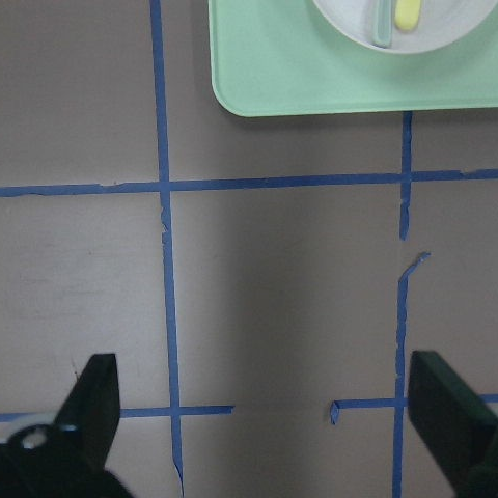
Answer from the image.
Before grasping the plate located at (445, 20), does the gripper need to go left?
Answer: no
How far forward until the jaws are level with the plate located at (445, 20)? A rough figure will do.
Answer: 0.35 meters
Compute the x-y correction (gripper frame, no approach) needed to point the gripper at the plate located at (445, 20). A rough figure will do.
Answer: 0.19 meters to the right / 0.19 meters up
